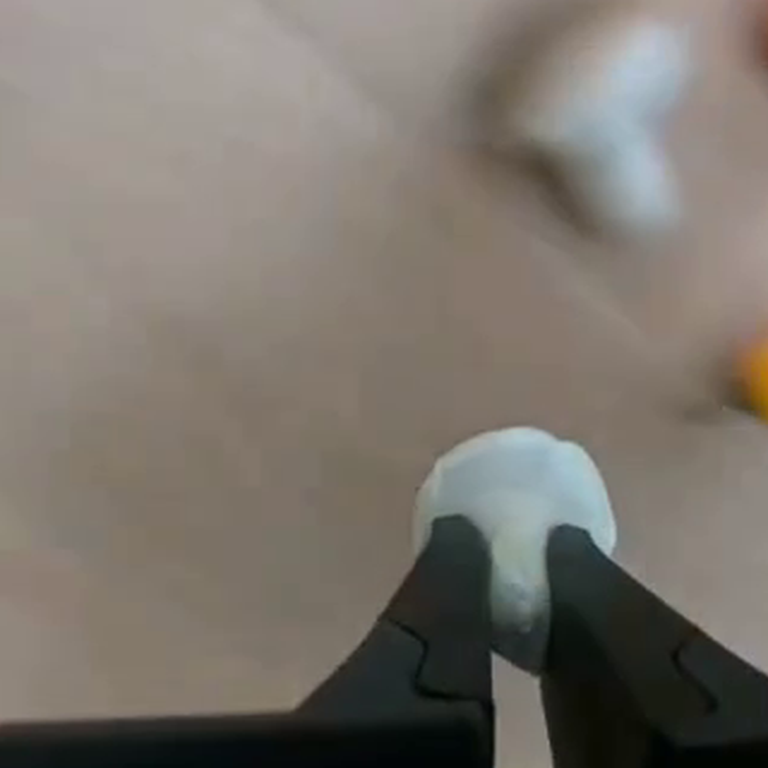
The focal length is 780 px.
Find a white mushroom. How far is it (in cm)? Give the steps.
Position in the image: (594, 92)
Edges: (501, 110), (662, 123)
Apparent span = √((662 - 501)² + (123 - 110)²) = 162 px
Physical span ≈ 2.4 cm
Depth = focal length · physical span / apparent span = 780 · 2.4 / 162 = 11.6 cm
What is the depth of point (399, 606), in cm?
8.0
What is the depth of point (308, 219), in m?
0.118
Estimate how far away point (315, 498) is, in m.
0.129
